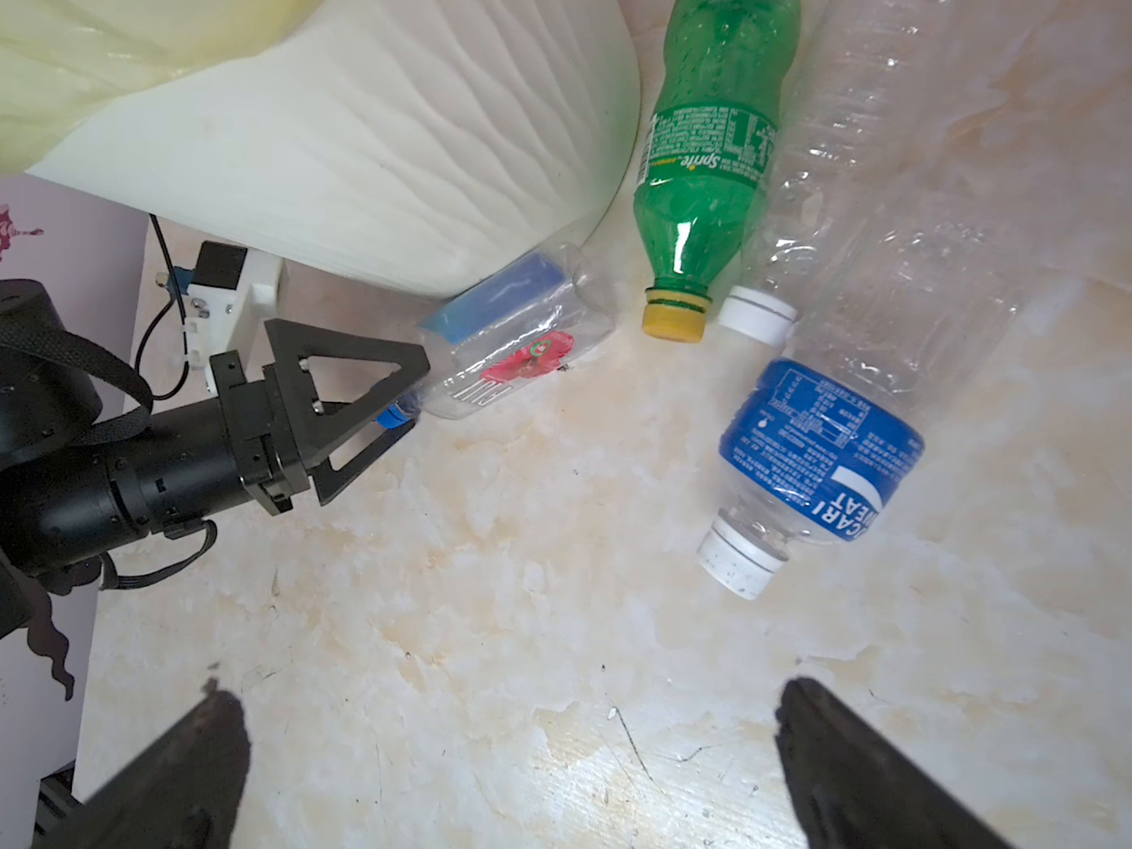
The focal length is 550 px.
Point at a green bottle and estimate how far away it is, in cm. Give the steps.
Location: (733, 33)
Opposite edges: (649, 132), (770, 159)
Apparent size = √((770 − 649)² + (159 − 132)²) = 124 px
True size ≈ 5.5 cm
Distance = focal length × true size ÷ apparent size = 550 × 5.5 ÷ 124 = 24.4 cm
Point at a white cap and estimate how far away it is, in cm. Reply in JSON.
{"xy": [733, 557], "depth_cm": 23.1}
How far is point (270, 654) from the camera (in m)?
0.436
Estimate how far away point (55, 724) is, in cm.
61.5
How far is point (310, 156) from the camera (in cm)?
19.2
